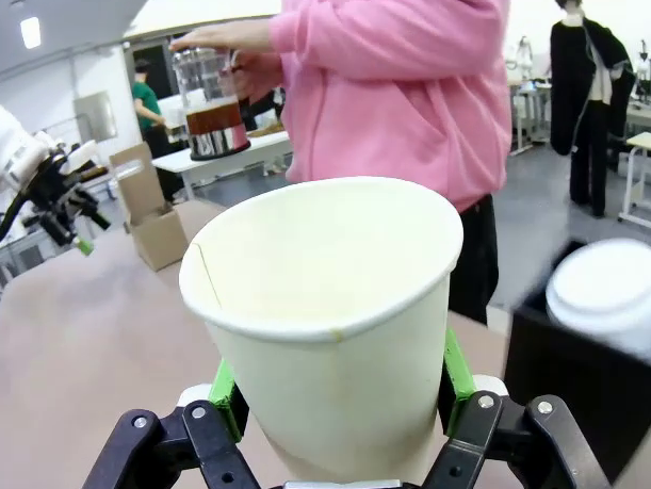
Seen from the camera, the point at [335, 259] lies at a depth of 13.7 cm.
The point at [335, 259] and the point at [32, 358] sit about 58.4 cm from each other.
Looking through the camera, the point at [555, 125] is about 238.6 cm away.
